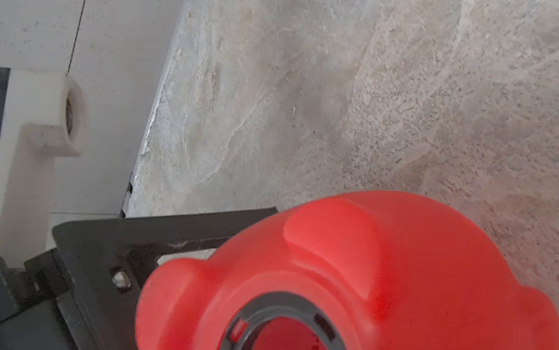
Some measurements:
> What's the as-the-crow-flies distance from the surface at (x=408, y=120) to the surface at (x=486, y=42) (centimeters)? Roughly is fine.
~5 centimeters.
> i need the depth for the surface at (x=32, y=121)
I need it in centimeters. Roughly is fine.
~22 centimeters.
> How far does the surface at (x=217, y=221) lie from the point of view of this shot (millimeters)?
~213 millimeters.
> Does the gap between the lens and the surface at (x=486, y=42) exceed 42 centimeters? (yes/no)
No.
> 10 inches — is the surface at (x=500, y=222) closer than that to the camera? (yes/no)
Yes.
